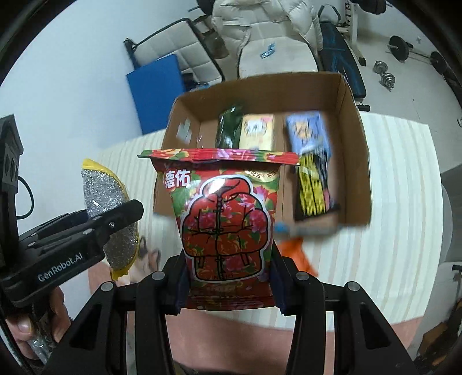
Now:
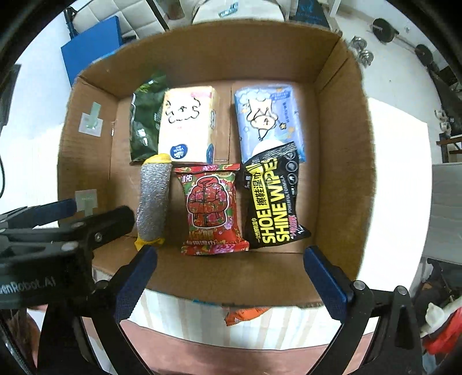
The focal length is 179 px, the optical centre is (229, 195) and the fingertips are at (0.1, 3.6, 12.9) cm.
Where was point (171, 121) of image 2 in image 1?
[248, 134]
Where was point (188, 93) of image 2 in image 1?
[258, 118]
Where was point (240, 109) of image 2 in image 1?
[290, 128]
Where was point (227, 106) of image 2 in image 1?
[282, 126]
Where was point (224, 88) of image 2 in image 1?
[279, 115]
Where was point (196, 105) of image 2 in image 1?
[264, 125]
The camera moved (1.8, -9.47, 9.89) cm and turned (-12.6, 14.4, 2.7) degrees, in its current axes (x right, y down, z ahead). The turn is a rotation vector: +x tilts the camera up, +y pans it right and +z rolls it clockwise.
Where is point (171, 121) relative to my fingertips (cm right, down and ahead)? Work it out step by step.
Match in image 1: (248, 134)
Lens distortion: too large to triangulate
Estimated depth ≈ 18.4 cm
Right of the camera ≈ -6.6 cm
Down from the camera ≈ -8.5 cm
Offset = (right, down, depth) - fingertips = (-6.6, -8.5, 18.4) - (0.1, 3.6, 12.9) = (-6.7, -12.1, 5.5) cm
If I closed now, would that point be between the fingertips? no
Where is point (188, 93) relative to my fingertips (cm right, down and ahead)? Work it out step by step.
Match in image 1: (258, 118)
Lens distortion: too large to triangulate
Estimated depth ≈ 17.9 cm
Right of the camera ≈ -4.8 cm
Down from the camera ≈ -11.8 cm
Offset = (right, down, depth) - fingertips = (-4.8, -11.8, 17.9) - (0.1, 3.6, 12.9) = (-4.9, -15.4, 5.0) cm
If I closed now, would that point be between the fingertips? no
